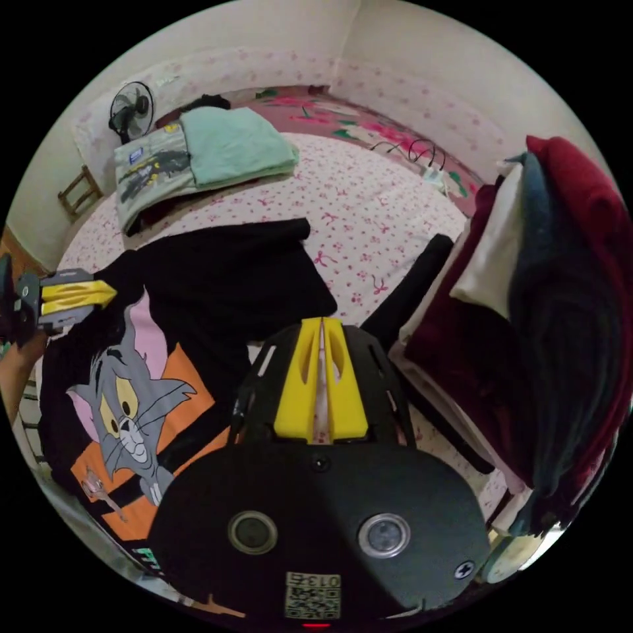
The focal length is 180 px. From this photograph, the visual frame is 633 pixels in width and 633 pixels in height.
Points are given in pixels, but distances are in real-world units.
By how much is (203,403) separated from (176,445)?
0.218 feet

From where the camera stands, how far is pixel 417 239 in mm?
293

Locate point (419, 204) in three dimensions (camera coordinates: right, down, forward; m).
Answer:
(0.236, -0.269, 0.340)

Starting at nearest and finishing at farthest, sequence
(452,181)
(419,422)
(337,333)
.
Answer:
1. (337,333)
2. (419,422)
3. (452,181)

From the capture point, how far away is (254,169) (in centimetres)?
24.6

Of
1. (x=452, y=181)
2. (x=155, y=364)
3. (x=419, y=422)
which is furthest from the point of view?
(x=452, y=181)

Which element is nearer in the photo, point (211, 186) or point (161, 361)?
point (161, 361)

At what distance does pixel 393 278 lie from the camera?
25.3 centimetres

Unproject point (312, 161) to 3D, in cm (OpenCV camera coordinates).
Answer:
(-1.2, -36.2, 33.0)

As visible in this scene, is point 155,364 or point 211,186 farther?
point 211,186

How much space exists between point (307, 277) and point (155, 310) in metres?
0.20

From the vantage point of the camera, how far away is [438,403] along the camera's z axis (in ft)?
0.53

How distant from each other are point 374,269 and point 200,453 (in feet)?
1.06

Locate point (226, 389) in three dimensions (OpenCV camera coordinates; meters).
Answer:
(-0.095, 0.072, 0.172)

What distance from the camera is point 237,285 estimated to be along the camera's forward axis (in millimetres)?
208

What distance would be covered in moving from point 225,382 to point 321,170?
0.43 m

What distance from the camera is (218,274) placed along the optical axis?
20.5 cm

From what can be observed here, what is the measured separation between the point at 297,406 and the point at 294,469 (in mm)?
26

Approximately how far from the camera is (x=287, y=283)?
223 mm

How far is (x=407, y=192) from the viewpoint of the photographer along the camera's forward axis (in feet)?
1.14

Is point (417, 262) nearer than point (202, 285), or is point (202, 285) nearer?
point (202, 285)

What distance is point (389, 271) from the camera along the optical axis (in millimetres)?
256

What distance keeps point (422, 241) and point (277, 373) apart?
349 millimetres
